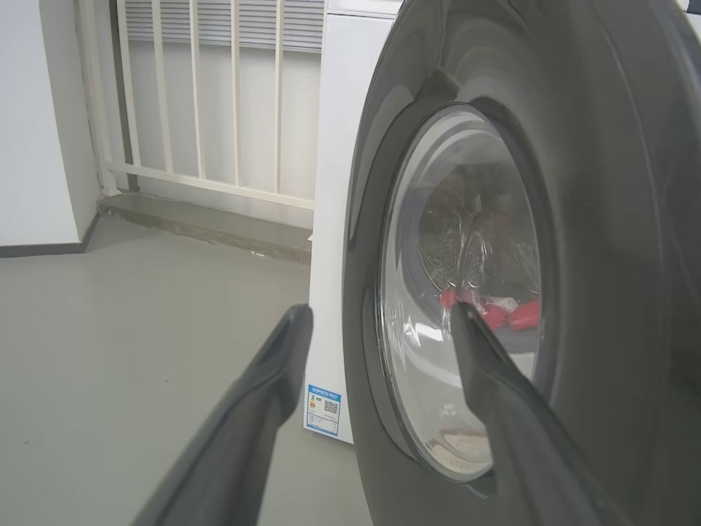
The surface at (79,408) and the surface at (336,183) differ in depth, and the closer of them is the surface at (336,183).
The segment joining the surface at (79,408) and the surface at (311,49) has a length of one hundred thirty-one centimetres.
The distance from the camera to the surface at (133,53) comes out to one hundred fifty-four centimetres.
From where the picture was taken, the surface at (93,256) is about one hundred fifty-two centimetres away.
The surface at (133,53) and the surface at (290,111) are seventy-one centimetres apart.
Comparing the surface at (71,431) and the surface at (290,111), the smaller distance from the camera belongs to the surface at (71,431).
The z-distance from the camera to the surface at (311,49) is one hundred thirty-five centimetres.
